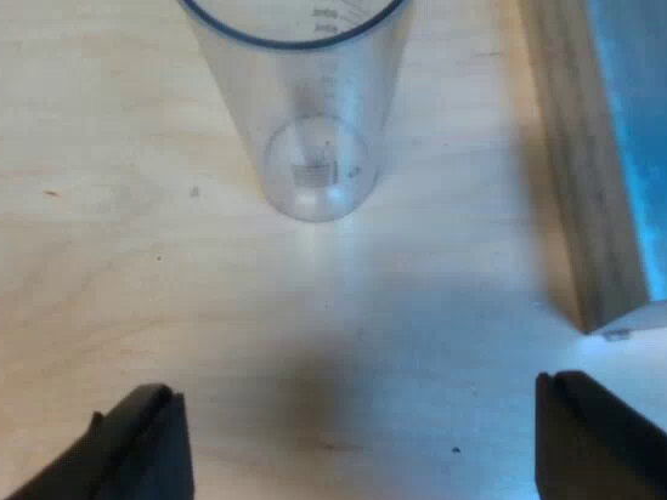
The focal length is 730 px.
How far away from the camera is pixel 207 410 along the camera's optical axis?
0.238 m

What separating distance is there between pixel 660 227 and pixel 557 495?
0.110 m

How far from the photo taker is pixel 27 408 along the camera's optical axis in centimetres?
23.9

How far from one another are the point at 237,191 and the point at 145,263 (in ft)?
0.132

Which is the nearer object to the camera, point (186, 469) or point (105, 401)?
point (186, 469)

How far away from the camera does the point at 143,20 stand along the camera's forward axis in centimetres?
27.7

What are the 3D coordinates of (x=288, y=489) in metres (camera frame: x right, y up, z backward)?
(-0.014, -0.076, -0.231)

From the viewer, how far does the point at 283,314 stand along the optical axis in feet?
0.806

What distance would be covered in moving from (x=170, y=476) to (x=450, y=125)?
0.187m

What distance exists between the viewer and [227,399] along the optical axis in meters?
0.238

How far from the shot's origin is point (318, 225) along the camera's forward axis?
0.254m

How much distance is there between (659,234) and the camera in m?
0.197

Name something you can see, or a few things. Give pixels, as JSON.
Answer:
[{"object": "upright measuring glass", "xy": [310, 107]}]

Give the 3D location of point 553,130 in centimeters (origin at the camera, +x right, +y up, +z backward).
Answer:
(7.5, 4.1, -25.2)

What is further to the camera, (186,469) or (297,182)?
(297,182)

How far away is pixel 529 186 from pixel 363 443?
105mm

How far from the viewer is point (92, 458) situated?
9.0 centimetres

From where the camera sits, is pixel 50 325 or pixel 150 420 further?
pixel 50 325
